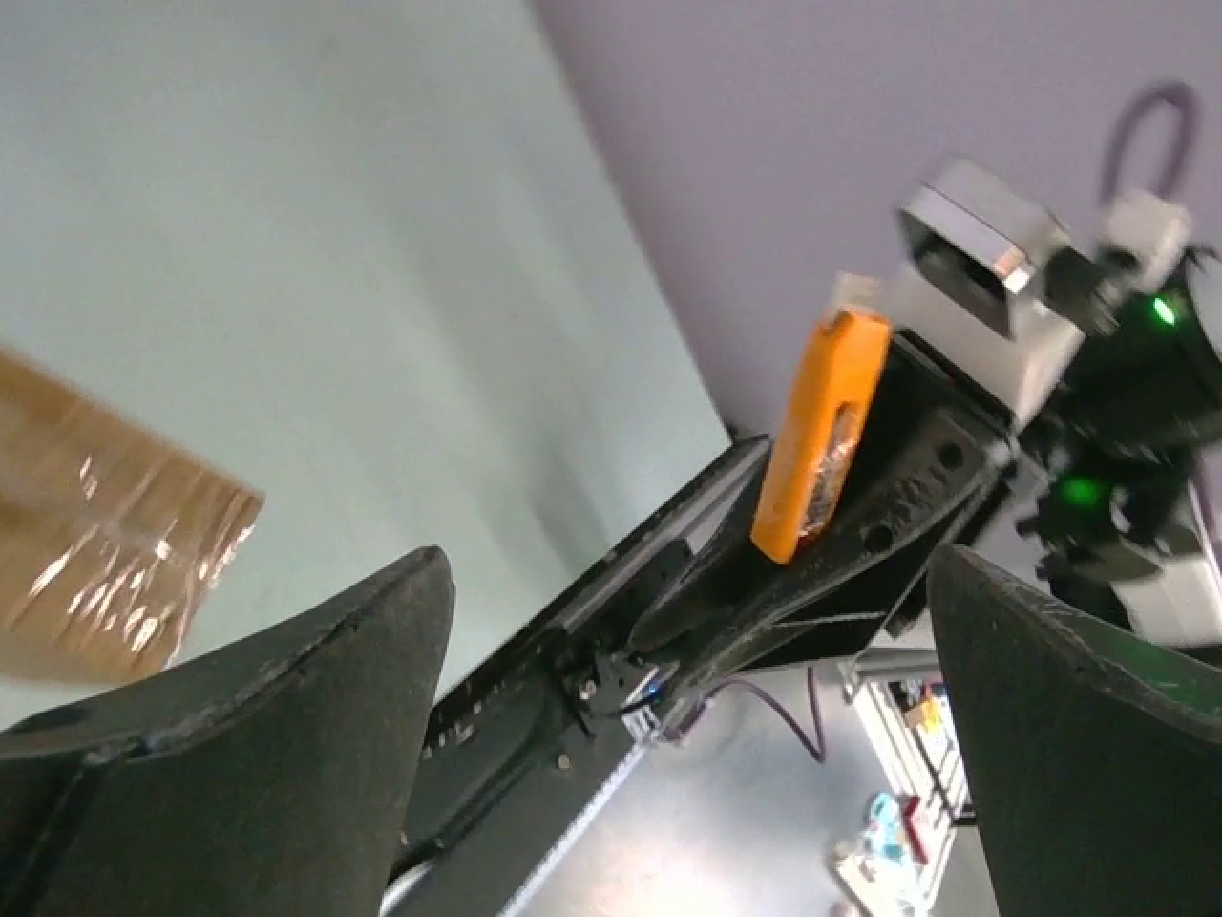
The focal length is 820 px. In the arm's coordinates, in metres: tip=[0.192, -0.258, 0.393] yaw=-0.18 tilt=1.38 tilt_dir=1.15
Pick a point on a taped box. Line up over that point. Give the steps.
Taped box: at (69, 530)
Where the gripper would land: (52, 700)
Offset right in the image ≈ -0.047 m (as if seen from straight overhead; perspective puts the point's pixel right of the landing spot)
Offset up in the image ≈ 0.037 m
Image right, in the arm's axes = (cos(yaw), sin(yaw)) = (cos(-0.18), sin(-0.18)) = (0.984, -0.179)
Image up, in the arm's axes = (-sin(yaw), cos(yaw)) = (0.179, 0.984)
Move = offset right × image right + offset up × image up = -0.047 × (0.984, -0.179) + 0.037 × (0.179, 0.984) = (-0.040, 0.045) m
New position = tip + move = (0.192, -0.258) + (-0.040, 0.045) = (0.152, -0.213) m
Length of the move = √((-0.040)² + 0.045²) = 0.060 m
Lined up before moving (within 0.02 m)? 0.060 ≥ 0.02, so no
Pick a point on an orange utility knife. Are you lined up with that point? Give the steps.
Orange utility knife: at (846, 354)
Where the gripper would land: (52, 700)
Offset right in the image ≈ 0.041 m
Offset up in the image ≈ 0.054 m
Image right, in the arm's axes = (cos(yaw), sin(yaw)) = (cos(-0.18), sin(-0.18)) = (0.984, -0.179)
Image up, in the arm's axes = (-sin(yaw), cos(yaw)) = (0.179, 0.984)
Move = offset right × image right + offset up × image up = 0.041 × (0.984, -0.179) + 0.054 × (0.179, 0.984) = (0.050, 0.046) m
New position = tip + move = (0.192, -0.258) + (0.050, 0.046) = (0.242, -0.212) m
Length of the move = √(0.050² + 0.046²) = 0.068 m
Lined up (within 0.02 m)? 0.068 ≥ 0.02, so no
